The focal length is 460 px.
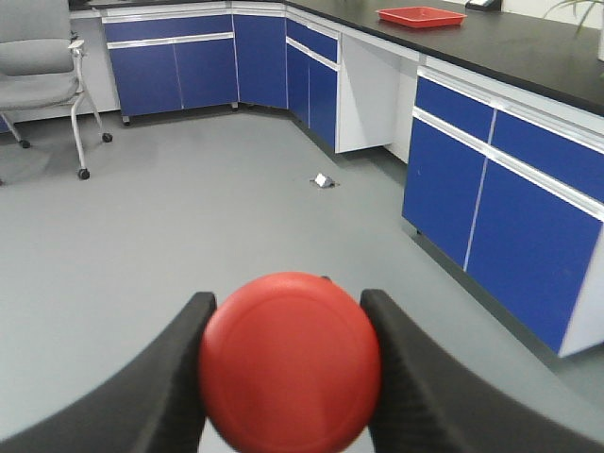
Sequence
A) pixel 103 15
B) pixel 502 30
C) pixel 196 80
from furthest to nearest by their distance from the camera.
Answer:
1. pixel 196 80
2. pixel 103 15
3. pixel 502 30

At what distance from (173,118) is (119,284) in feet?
5.84

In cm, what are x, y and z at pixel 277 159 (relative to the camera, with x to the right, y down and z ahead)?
(-7.7, -26.1, 258.6)

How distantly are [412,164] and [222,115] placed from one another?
1815 millimetres

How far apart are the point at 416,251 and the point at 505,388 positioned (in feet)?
2.07

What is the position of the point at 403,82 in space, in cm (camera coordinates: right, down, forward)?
(56.0, -62.0, 235.1)

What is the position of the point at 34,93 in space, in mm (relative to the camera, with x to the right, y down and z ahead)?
(-1291, -562, 2359)

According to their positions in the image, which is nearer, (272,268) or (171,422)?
(171,422)

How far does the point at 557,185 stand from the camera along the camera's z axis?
1.17m

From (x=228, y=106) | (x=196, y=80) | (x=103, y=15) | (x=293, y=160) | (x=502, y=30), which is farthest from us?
(x=228, y=106)

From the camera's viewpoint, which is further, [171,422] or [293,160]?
[293,160]

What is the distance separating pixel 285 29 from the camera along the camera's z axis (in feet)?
9.42

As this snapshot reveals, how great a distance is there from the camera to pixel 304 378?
0.304 feet

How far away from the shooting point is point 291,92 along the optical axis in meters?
3.02

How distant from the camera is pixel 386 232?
192.9 centimetres

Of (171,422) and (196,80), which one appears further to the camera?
(196,80)

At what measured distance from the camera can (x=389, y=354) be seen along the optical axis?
0.09m

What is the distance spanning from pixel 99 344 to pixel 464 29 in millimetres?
1657

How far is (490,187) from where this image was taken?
4.574 ft

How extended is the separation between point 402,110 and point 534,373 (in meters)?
1.47

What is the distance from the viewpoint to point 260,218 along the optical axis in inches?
80.60

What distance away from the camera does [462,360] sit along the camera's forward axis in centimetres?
135.6

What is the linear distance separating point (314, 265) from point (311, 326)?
5.460ft
